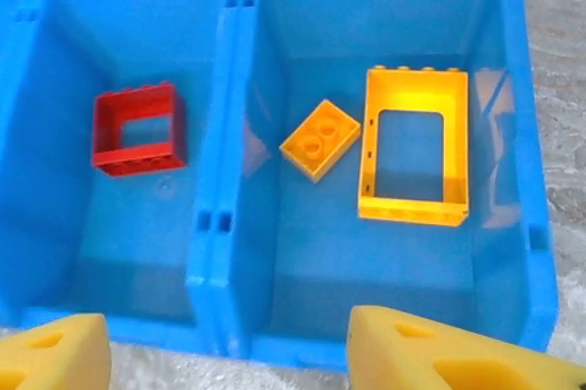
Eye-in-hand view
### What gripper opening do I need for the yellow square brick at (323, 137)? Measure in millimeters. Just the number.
35

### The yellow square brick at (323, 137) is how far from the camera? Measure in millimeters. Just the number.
355

